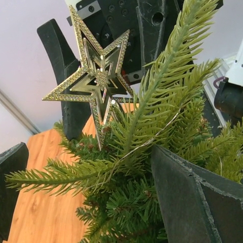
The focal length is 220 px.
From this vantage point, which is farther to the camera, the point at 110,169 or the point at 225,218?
the point at 110,169

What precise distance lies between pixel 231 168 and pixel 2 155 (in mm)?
168

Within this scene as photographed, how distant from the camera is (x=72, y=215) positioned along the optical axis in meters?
0.593

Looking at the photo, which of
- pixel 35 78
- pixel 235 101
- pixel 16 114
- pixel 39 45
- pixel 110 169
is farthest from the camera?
pixel 16 114

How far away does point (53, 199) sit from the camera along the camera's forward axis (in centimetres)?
65.7

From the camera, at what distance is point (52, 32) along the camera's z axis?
0.206 metres

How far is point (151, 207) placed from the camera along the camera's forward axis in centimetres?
14.8

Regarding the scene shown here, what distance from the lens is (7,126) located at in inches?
33.67

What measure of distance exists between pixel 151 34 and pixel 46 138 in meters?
0.821

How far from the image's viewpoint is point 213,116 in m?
0.656

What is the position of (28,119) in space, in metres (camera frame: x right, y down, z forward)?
(-0.424, -0.011, 0.951)

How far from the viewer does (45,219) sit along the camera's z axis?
2.019 ft

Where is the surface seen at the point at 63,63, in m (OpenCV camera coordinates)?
(-0.057, -0.057, 0.208)

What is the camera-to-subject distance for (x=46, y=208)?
2.111 feet

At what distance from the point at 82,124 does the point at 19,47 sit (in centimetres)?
66.1

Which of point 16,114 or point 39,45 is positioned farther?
point 16,114

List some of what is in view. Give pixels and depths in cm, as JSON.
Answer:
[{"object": "star", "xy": [95, 83], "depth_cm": 14.5}]

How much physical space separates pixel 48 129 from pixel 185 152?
91.9 cm
